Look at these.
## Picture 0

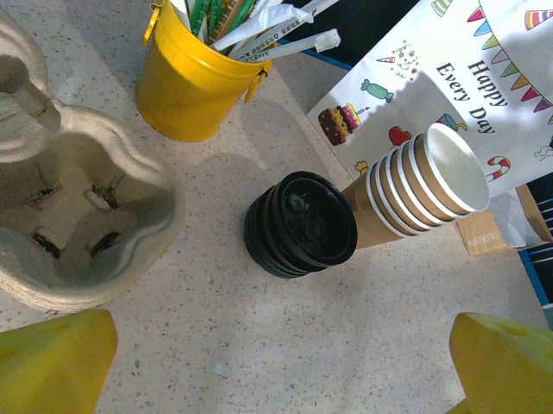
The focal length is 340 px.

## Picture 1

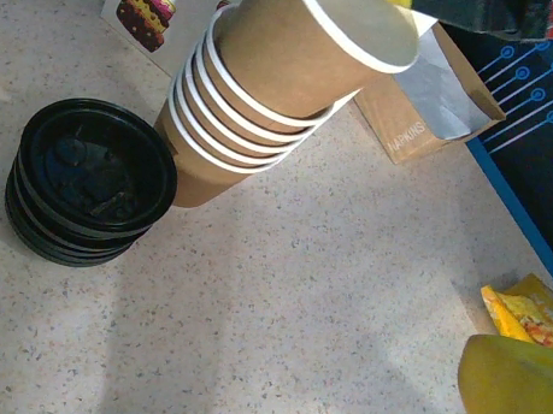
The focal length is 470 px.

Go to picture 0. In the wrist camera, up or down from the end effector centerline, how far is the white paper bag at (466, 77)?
Should be 36mm up.
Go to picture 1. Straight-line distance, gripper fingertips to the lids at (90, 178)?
199mm, roughly.
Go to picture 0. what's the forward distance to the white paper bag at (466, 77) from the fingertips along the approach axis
Roughly 288mm.
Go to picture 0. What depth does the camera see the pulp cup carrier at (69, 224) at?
Roughly 211mm from the viewpoint.
